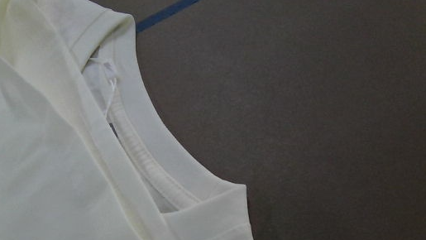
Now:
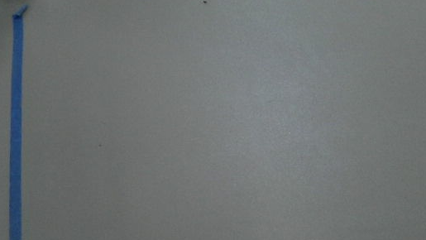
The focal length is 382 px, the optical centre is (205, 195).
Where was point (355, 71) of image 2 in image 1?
out of view
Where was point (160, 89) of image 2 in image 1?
out of view
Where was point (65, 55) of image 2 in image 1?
out of view
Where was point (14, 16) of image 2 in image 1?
out of view
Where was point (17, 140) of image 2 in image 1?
out of view
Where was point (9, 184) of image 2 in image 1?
out of view
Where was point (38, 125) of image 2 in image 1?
out of view
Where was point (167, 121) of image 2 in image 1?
out of view
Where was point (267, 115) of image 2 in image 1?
out of view
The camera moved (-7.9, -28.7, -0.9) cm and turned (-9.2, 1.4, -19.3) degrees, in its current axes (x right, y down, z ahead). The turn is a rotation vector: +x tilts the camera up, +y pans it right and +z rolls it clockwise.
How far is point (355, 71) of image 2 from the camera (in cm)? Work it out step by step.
Match in image 1: out of view, so can't triangulate
Depth by eye ~ 33.8 cm
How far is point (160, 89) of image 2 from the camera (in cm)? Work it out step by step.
Match in image 1: out of view, so can't triangulate
Depth by eye ~ 34.4 cm
